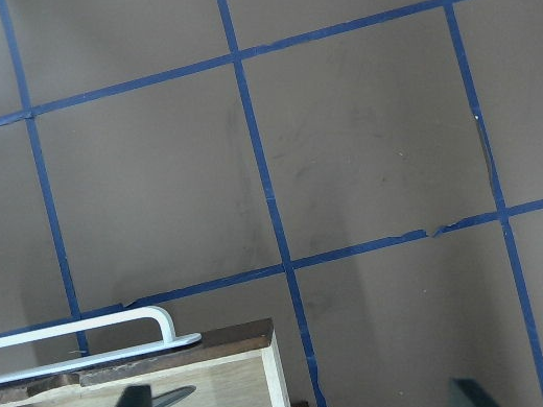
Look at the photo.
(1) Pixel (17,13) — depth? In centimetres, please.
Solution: About 55.0 centimetres
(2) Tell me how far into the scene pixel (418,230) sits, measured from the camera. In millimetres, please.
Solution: About 532 millimetres
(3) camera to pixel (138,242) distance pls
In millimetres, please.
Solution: About 541 millimetres
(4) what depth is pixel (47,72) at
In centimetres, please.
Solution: About 54.7 centimetres
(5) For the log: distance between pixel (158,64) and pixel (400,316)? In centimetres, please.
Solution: About 39.0 centimetres
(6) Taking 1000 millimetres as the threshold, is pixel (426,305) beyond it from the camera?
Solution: No
